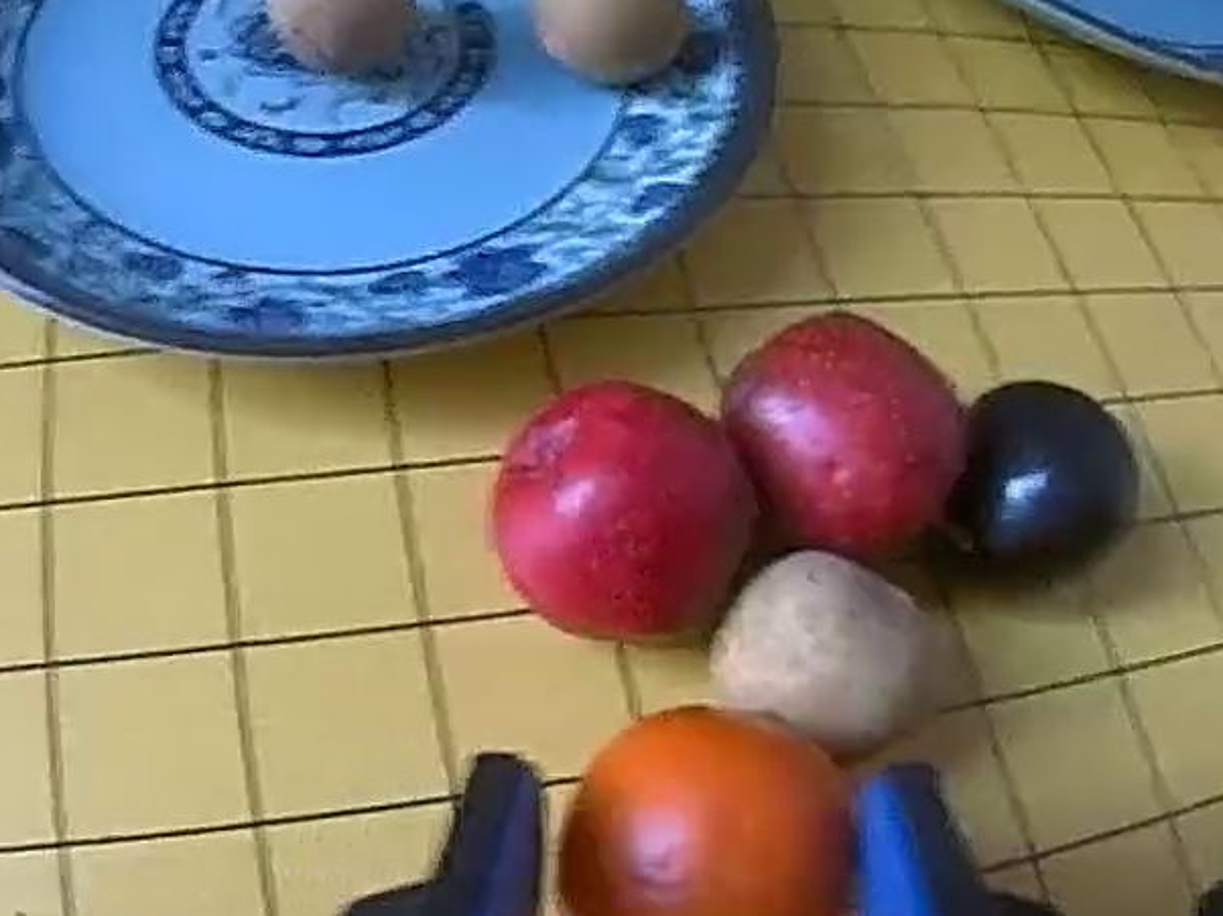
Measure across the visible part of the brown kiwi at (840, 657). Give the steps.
Physical size ≈ 2.8 cm
Opposite edges: (732, 610), (949, 706)
Size in pixels = √((949 − 732)² + (706 − 610)²) = 237 px
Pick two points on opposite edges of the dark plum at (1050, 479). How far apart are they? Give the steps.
Physical size ≈ 2.7 cm
Opposite edges: (1024, 585), (1074, 388)
Size in pixels = √((1074 − 1024)² + (585 − 388)²) = 203 px
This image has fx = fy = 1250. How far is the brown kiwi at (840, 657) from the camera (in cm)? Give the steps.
Depth = focal length × physical size ÷ size in pixels = 1250 × 2.8 ÷ 237 = 14.8 cm
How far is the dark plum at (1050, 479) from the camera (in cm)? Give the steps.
Depth = focal length × physical size ÷ size in pixels = 1250 × 2.7 ÷ 203 = 16.6 cm
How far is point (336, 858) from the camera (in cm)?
13.3
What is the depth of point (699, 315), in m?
0.185
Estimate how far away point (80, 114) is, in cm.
17.2
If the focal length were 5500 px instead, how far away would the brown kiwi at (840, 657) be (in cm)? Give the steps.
Depth = focal length × physical size ÷ size in pixels = 5500 × 2.8 ÷ 237 = 65.0 cm
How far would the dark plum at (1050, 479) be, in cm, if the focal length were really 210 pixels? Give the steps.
Depth = focal length × physical size ÷ size in pixels = 210 × 2.7 ÷ 203 = 2.8 cm
